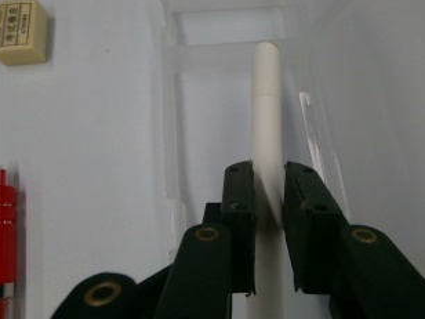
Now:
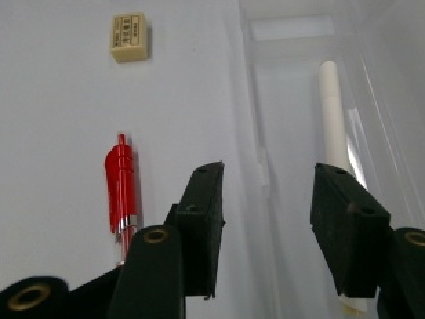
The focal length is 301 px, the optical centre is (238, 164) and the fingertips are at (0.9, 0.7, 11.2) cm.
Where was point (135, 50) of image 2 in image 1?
[24, 51]
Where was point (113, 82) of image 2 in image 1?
out of view
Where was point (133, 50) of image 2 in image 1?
[21, 51]
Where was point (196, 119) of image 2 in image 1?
[102, 145]
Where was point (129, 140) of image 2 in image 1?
[12, 175]
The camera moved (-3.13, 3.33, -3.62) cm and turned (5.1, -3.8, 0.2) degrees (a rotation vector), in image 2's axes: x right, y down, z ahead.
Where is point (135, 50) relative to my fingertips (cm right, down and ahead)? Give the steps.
In image 1: (24, 51)
Lens distortion: small
Corrected for the turn = (24, 51) rotated by (-5.1, 3.8, -0.2) degrees = (58, 85)
Shift in x = 58 - 135 = -77 px
Pixels from centre = 58 - 238 = -180 px
Depth = (focal length × move right - pixels from centre × move ahead) / shift = (301 × (-3.13) - (-180) × (-3.62)) / (-77) = (-942.13 - 651.6) / (-77) = -1593.73 / (-77) = 20.7 cm
Right of the camera = (x - centre x) × depth / focal length = (135 - 238) × 20.7 / 301 = -7.1 cm
Down from the camera = (y - centre y) × depth / focal length = (50 - 164) × 20.7 / 301 = -7.8 cm
From the fingertips = (right, down, depth) - fingertips = (-7.1, -7.8, 20.7) - (0.9, 0.7, 11.2) = (-8.0, -8.5, 9.5) cm
Would closing now pinch that exact spot? no
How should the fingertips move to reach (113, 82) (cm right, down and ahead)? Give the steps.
In image 1: out of view, so can't triangulate
Depth by eye ≈ 20.6 cm
Right of the camera = (x - centre x) × depth / focal length = (113 - 238) × 20.6 / 301 = -8.6 cm
Down from the camera = (y - centre y) × depth / focal length = (82 - 164) × 20.6 / 301 = -5.6 cm
From the fingertips = (right, down, depth) - fingertips = (-8.6, -5.6, 20.6) - (0.9, 0.7, 11.2) = (-9.5, -6.3, 9.4) cm
Would closing now pinch that exact spot? no
